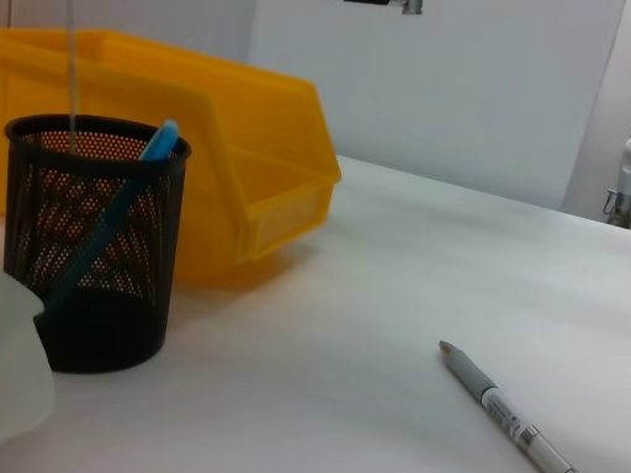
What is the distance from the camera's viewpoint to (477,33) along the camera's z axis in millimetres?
837

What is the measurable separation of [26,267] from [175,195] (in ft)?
0.242

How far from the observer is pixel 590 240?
2.364 feet

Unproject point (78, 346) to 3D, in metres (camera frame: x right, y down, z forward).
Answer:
(-0.109, 0.051, 0.347)

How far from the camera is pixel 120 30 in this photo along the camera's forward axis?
66.4 cm

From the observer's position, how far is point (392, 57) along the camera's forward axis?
34.40 inches

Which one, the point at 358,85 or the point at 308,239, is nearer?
the point at 308,239

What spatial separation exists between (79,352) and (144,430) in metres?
0.054

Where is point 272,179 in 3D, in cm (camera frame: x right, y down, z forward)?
(-3.1, -4.2, 54.4)

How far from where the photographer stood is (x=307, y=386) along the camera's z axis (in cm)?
37.7

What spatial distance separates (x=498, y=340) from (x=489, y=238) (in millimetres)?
217

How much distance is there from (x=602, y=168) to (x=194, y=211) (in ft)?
7.374

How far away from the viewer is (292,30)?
902 millimetres

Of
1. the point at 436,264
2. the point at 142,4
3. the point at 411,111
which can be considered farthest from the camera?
the point at 411,111

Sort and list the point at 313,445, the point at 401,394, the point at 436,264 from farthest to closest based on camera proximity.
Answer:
the point at 436,264
the point at 401,394
the point at 313,445

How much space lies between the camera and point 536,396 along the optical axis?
1.347 feet

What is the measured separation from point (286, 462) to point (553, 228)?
19.78 inches

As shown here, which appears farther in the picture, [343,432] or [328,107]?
[328,107]

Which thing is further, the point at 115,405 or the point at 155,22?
the point at 155,22

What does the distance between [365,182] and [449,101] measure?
0.549ft

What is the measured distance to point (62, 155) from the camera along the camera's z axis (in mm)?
316

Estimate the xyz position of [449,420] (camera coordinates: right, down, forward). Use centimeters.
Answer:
(6.6, 9.1, 37.0)

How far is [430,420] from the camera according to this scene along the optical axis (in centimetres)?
36.7
